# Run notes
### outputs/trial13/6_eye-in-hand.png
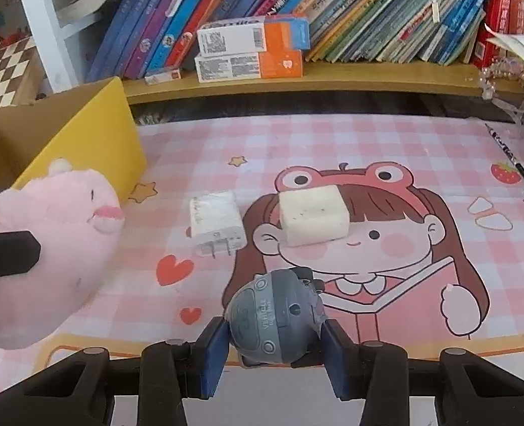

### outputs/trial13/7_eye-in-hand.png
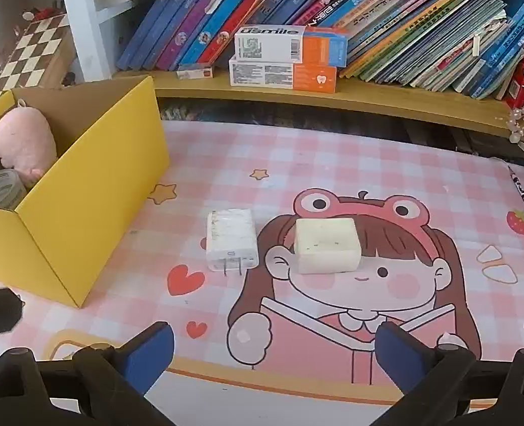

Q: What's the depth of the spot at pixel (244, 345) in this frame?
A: about 10.8 inches
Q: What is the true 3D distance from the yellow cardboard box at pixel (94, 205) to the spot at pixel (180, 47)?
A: about 13.5 inches
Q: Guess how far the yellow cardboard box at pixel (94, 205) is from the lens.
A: about 12.2 inches
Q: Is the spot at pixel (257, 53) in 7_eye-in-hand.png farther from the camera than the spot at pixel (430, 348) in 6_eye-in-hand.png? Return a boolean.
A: true
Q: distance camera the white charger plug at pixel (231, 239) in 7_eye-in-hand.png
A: about 12.5 inches
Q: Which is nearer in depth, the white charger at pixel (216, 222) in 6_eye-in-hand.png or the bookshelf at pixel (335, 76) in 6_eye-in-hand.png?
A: the white charger
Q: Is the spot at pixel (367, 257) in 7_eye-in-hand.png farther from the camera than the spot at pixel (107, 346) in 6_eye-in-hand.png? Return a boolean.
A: true
